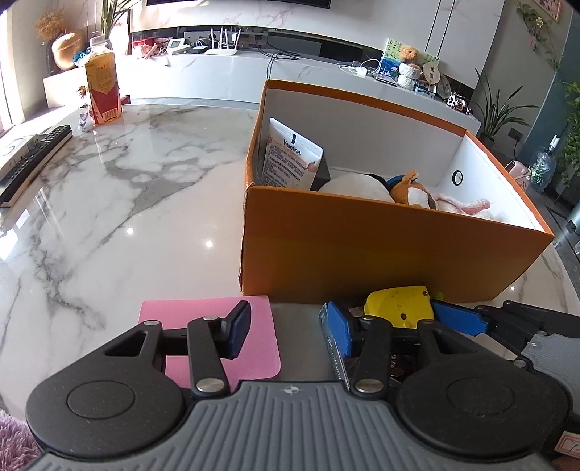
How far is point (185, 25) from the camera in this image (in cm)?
128.2

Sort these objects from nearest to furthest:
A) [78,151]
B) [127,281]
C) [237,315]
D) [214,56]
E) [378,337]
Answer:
[378,337] < [237,315] < [127,281] < [78,151] < [214,56]

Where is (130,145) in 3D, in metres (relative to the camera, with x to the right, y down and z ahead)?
(-0.251, -0.152, 0.349)

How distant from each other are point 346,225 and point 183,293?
0.476 feet

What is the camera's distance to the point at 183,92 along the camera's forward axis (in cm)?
144.5

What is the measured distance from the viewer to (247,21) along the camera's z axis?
1286 millimetres

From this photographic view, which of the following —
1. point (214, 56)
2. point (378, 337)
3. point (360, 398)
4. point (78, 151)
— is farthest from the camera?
point (214, 56)

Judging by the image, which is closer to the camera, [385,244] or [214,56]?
[385,244]

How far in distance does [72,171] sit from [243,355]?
0.366 metres

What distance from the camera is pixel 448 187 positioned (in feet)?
1.184

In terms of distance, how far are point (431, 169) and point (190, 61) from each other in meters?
1.590

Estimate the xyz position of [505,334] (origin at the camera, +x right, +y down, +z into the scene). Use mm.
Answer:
(141, 60, 128)

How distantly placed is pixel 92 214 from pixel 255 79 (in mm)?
1478

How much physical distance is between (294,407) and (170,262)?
8.20 inches

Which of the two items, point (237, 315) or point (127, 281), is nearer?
point (237, 315)

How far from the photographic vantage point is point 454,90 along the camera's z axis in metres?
1.473

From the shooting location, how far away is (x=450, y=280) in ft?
0.680

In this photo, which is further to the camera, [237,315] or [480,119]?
[480,119]

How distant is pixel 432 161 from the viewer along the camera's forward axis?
0.350m

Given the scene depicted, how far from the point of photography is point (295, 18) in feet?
4.144

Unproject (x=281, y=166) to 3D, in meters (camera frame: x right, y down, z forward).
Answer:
(-0.007, -0.059, 0.203)

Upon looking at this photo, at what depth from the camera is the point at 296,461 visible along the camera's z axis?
1.49 inches

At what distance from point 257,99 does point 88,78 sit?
132.2 centimetres
